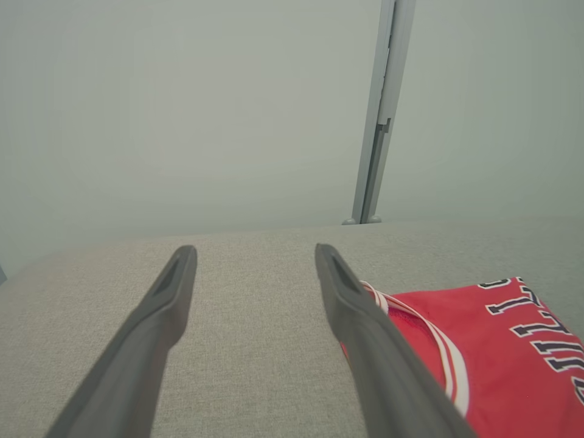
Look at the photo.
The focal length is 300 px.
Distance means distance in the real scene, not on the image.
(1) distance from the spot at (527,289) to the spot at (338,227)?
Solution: It comes to 0.270 meters.
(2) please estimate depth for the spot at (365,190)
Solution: Looks like 0.841 meters.
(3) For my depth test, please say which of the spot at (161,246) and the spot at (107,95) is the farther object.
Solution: The spot at (107,95) is farther.
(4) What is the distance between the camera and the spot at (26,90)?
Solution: Approximately 0.545 meters.
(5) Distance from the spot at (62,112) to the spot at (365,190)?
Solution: approx 0.742 meters
